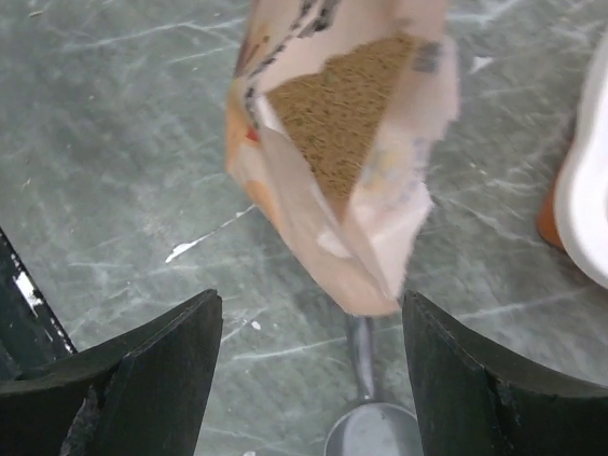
<question>Would lining up on the grey metal scoop mean heading right? (Y/N)</question>
<answer>Y</answer>
<question>Would lining up on the bag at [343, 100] mean heading right? (Y/N)</question>
<answer>Y</answer>
<question>How much further along its pointing direction must the tool tip go to reach the level of the bag?</question>
<answer>70 millimeters</answer>
